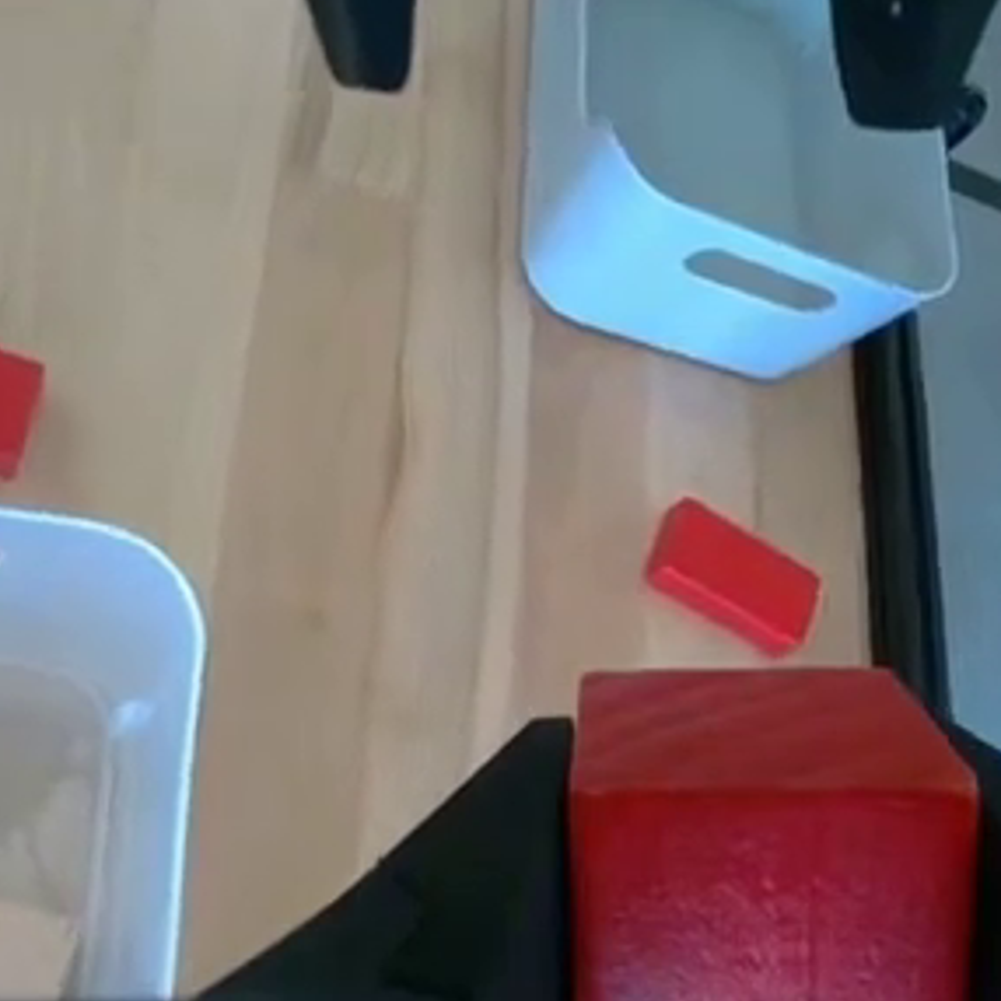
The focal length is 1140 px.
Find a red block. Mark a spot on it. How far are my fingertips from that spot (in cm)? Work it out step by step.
Where the fingertips would meet: at (720, 794), depth ≈ 10.9 cm
Red block: at (771, 789), depth ≈ 8.5 cm
Ahead = object depth - fingertip depth = 8.5 - 10.9 = -2.4 cm
Right of the fingertips ≈ 0.2 cm
Down from the fingertips ≈ -0.4 cm
Total distance = √(ahead² + right² + down²) = √((-2.4)² + 0.2² + (-0.4)²) = 2.4 cm
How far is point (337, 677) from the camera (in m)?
0.334
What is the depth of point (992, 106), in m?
2.060
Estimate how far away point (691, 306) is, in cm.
39.7
